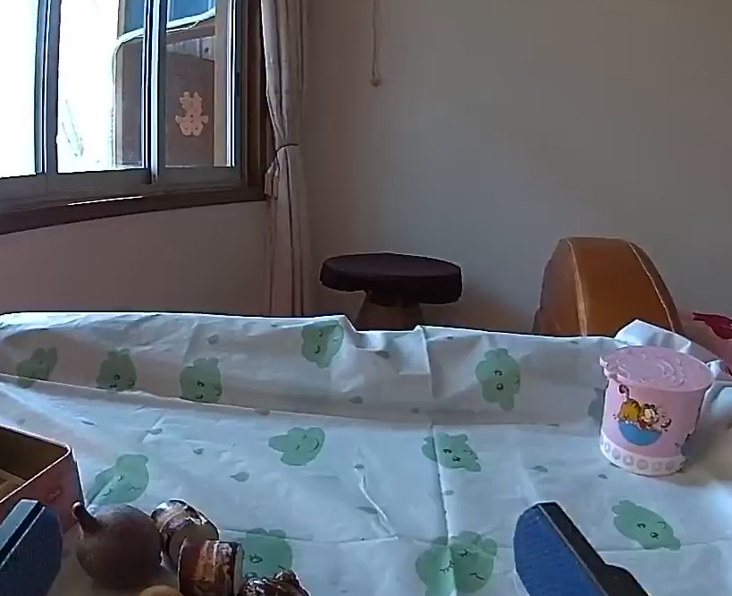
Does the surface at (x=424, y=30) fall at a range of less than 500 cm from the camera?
Yes
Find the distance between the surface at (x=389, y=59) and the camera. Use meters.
2.536 m
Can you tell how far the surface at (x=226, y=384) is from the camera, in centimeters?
50.5 cm
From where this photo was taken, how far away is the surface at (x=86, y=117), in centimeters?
161.3 cm
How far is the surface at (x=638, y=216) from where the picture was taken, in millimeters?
2292 mm
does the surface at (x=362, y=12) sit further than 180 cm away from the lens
Yes
